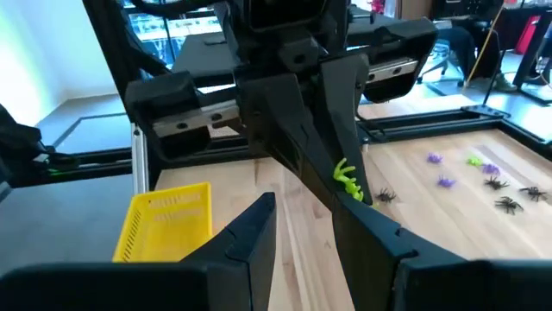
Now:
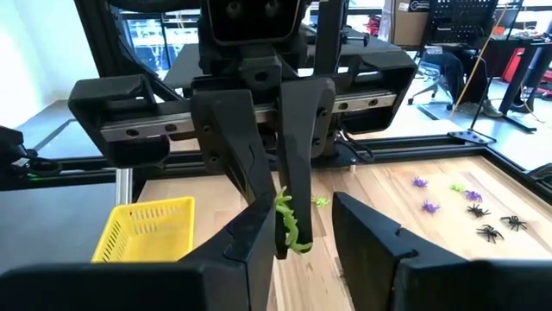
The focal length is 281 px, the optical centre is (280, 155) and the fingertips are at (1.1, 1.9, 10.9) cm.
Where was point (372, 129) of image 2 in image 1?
[395, 95]
